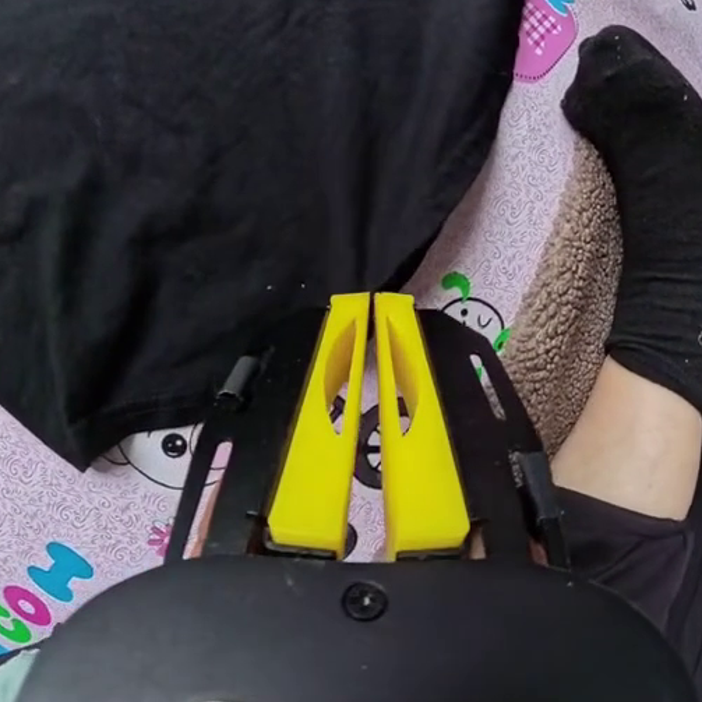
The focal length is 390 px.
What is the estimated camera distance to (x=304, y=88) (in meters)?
0.19

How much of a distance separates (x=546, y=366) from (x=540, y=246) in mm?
86

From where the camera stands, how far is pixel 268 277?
203 mm

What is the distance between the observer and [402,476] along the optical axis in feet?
0.25

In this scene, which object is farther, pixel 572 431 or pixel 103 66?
pixel 572 431

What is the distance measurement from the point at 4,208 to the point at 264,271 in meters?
0.16

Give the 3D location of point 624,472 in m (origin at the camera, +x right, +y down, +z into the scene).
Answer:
(0.154, 0.073, 0.189)

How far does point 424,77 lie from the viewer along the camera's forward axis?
0.673 feet

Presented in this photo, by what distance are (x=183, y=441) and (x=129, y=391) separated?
0.135ft

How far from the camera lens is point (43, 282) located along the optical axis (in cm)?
17.4

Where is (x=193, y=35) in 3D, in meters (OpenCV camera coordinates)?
(-0.093, -0.180, 0.171)

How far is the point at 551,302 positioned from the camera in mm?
217

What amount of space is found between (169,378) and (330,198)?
131mm

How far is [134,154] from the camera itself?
0.18 meters

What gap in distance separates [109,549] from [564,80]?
0.46 metres

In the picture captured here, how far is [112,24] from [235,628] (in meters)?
0.29

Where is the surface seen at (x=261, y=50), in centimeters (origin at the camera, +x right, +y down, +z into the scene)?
(-5.2, -17.1, 18.1)

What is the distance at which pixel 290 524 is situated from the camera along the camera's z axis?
2.64 inches

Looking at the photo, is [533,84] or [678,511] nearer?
[678,511]

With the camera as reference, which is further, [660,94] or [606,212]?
[606,212]

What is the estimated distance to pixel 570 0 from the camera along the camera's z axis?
0.739 feet
